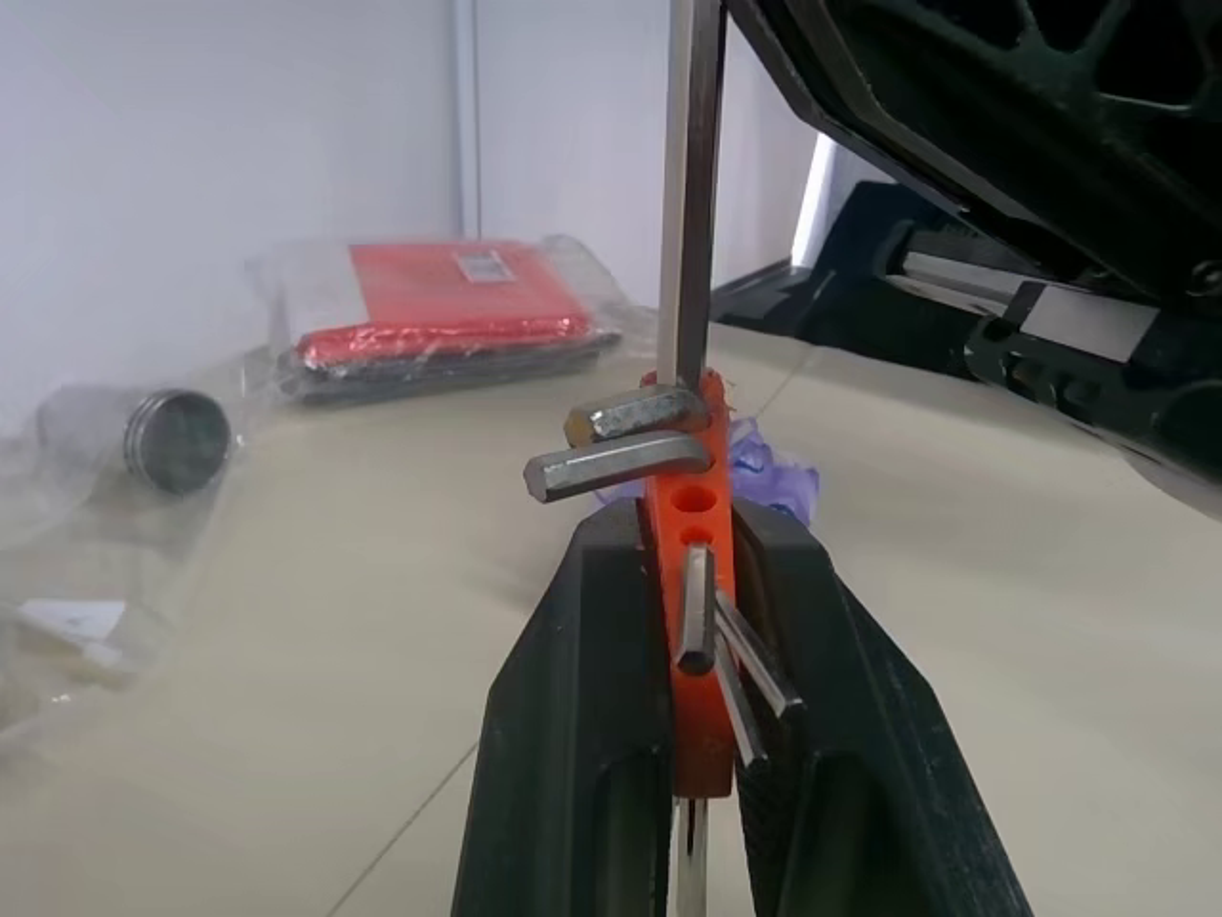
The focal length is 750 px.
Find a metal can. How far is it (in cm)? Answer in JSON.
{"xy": [165, 440], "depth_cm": 38.7}
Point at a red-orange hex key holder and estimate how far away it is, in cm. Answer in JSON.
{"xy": [690, 516], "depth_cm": 7.9}
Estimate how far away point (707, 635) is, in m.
0.068
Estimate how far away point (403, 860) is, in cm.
23.8
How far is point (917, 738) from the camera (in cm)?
6.1
